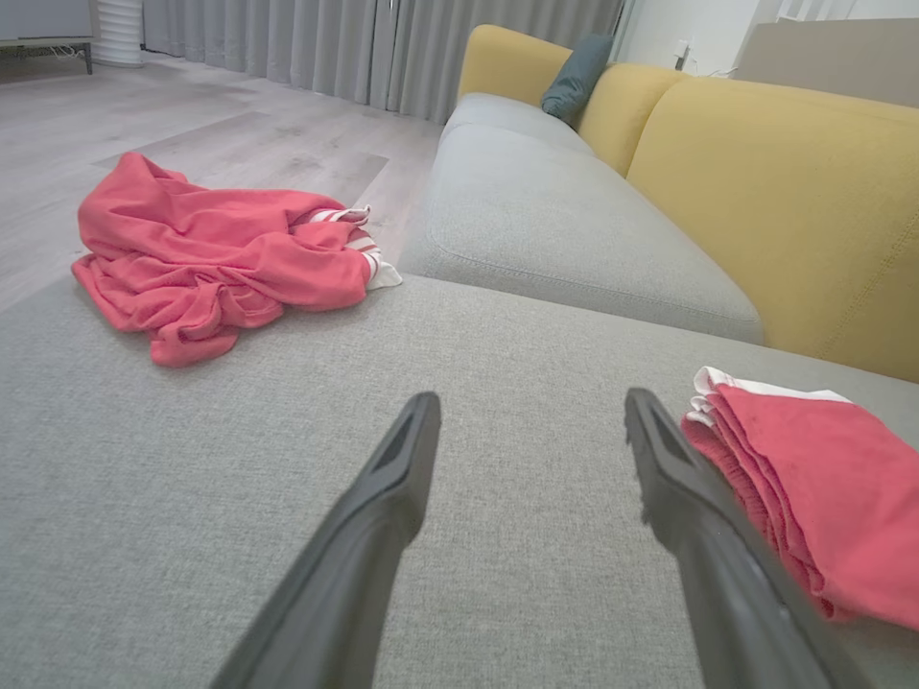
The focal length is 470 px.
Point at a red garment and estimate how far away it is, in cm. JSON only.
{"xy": [196, 268], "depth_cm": 28.5}
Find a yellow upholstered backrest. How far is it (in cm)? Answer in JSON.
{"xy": [882, 215], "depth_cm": 62.5}
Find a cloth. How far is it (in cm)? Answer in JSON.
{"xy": [864, 519], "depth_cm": 23.2}
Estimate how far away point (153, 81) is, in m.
2.328
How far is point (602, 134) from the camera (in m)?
1.898
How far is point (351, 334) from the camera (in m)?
0.325
